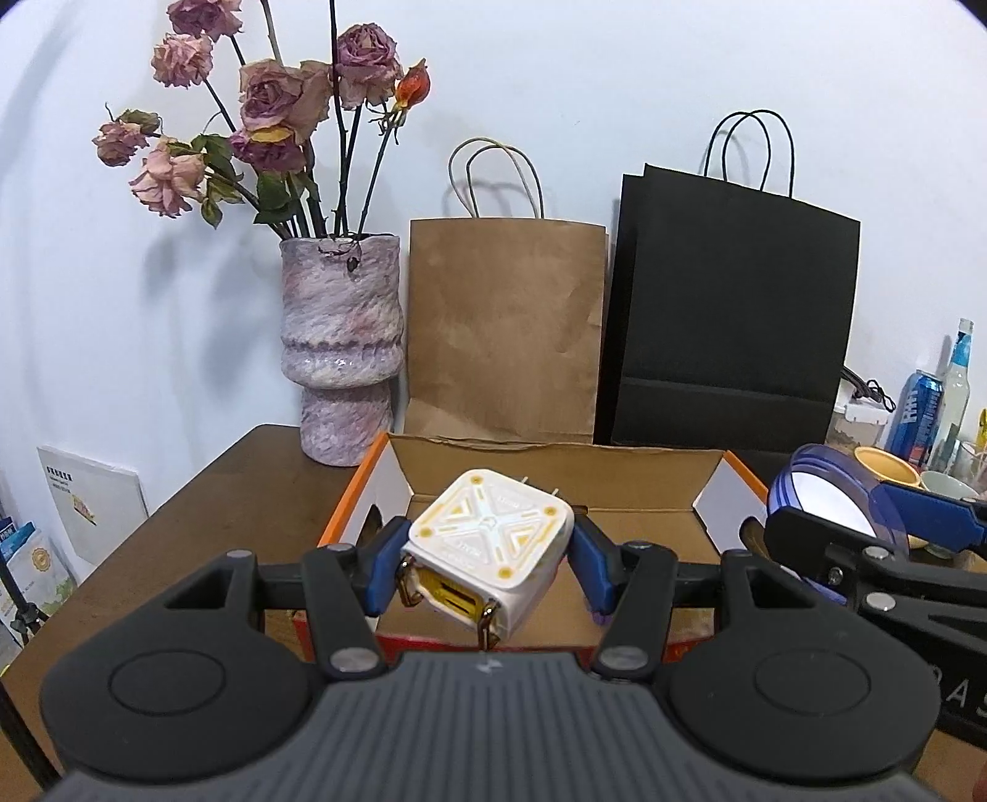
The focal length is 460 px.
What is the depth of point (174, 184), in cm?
29.3
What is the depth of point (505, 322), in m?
0.463
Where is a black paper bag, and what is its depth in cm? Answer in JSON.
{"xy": [731, 321], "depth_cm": 39.7}
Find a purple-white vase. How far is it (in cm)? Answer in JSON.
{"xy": [344, 321], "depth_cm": 41.7}
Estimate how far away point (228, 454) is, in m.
0.487
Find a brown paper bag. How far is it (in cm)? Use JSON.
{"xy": [505, 299], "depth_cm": 45.9}
